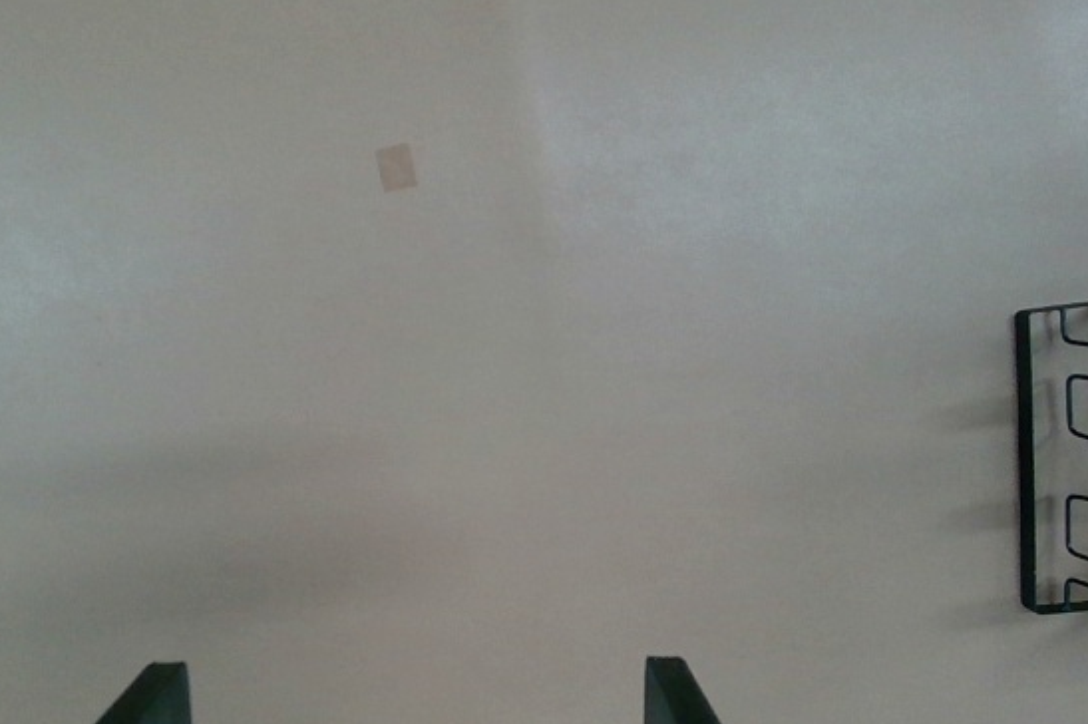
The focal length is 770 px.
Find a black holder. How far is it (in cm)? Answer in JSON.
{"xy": [1057, 335], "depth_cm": 55.1}
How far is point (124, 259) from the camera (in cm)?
54.0
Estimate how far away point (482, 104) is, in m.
0.53
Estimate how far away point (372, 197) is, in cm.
53.7
